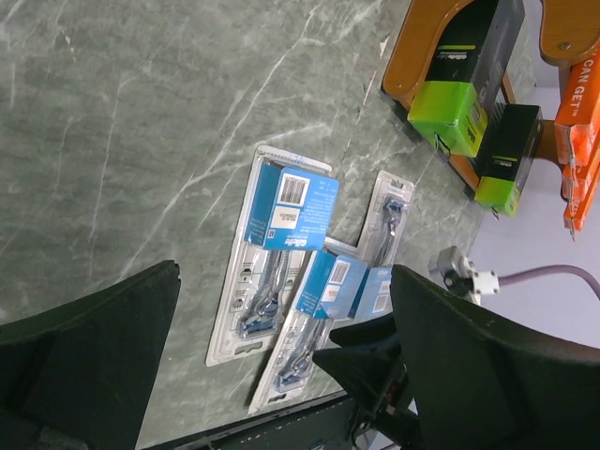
Prompt: Sideways, where's the orange pack at (577, 117) compared to the fingertips?
Response: That's 226 mm right.

Prompt: How far forward, along the gripper's axis, is the orange pack at (577, 117) from the tips of the jaws?
Response: Looks like 173 mm.

